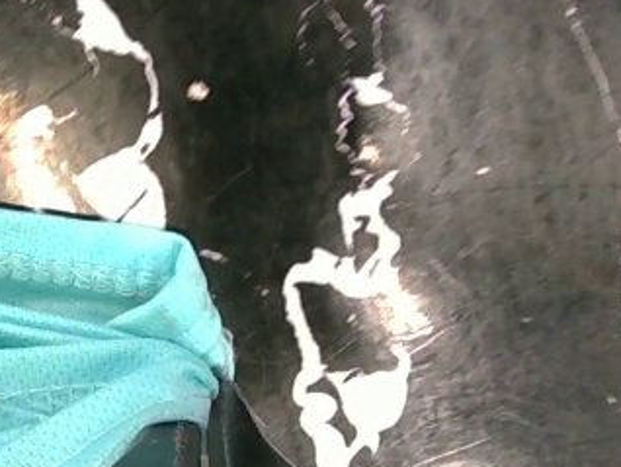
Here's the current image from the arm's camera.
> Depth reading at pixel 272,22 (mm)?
125 mm
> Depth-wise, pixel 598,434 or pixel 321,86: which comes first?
pixel 321,86
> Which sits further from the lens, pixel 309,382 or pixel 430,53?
pixel 309,382
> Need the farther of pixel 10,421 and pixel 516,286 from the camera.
pixel 516,286
